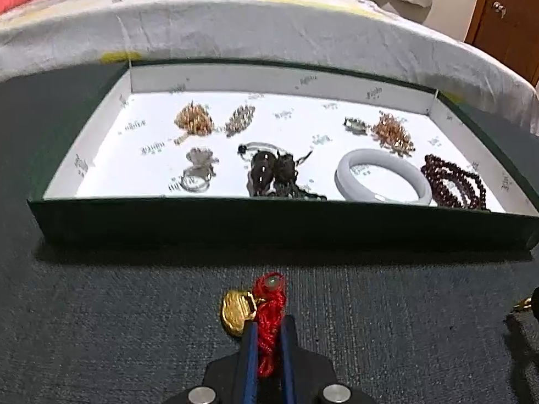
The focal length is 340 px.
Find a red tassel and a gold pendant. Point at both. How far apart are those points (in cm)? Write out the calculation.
Red tassel: pixel (270, 289), depth: about 14.9 cm
Gold pendant: pixel (239, 304), depth: about 14.3 cm
Offset in the image plane: about 1.4 cm
Depth offset = 14.9 - 14.3 = 0.6 cm
Distance = sqrt(offset in the image plane^2 + depth offset^2) = sqrt(1.4^2 + 0.6^2) = 1.5 cm
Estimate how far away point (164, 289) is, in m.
0.15
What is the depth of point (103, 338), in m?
0.13
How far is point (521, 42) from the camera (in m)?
1.49
